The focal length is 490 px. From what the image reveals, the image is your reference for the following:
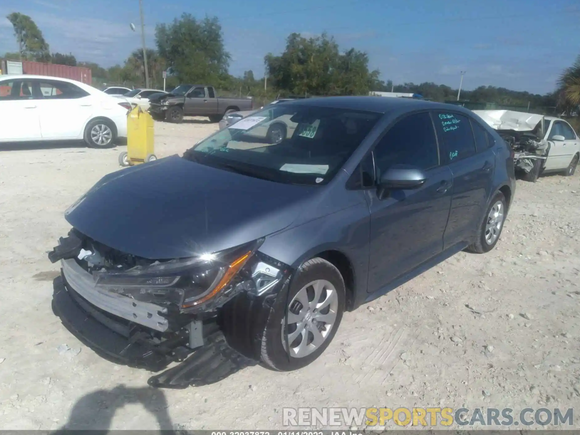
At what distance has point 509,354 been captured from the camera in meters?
3.63

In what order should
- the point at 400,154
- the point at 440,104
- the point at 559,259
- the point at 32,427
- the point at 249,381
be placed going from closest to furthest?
1. the point at 32,427
2. the point at 249,381
3. the point at 400,154
4. the point at 440,104
5. the point at 559,259

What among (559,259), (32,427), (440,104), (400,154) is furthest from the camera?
(559,259)

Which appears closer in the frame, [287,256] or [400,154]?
[287,256]

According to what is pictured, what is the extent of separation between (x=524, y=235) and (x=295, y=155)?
426 cm

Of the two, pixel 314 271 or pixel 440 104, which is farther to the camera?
pixel 440 104

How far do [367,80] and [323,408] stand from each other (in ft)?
138

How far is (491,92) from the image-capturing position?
40.5m

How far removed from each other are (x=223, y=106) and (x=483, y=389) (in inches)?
778

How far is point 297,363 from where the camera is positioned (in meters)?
3.18

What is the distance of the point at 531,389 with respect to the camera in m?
3.25

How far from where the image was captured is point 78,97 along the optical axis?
1119 centimetres

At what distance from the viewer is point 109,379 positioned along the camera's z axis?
122 inches

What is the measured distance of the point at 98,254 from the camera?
3119mm

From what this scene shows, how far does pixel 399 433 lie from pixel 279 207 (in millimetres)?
1496

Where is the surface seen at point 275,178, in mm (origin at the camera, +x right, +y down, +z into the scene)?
(-104, -273, 3441)

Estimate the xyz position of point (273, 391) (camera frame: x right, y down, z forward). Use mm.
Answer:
(-103, 1100, 3080)

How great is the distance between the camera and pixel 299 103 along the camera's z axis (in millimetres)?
4460

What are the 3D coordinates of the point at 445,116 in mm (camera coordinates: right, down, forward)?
(1468, -955, 4609)

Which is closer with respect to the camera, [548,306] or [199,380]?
[199,380]

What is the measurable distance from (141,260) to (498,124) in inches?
432

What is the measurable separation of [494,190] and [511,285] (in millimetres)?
1031

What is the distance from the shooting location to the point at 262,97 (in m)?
39.7
